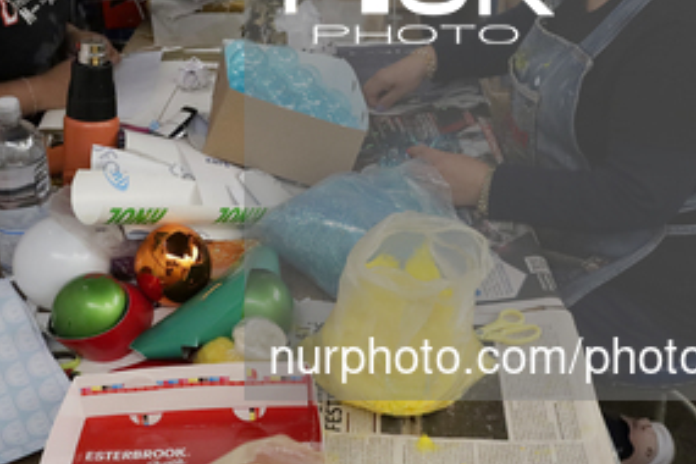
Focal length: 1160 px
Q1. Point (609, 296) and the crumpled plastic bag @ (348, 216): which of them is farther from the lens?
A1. point (609, 296)

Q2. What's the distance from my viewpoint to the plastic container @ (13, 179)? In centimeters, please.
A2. 163

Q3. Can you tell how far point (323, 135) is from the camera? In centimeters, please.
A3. 173

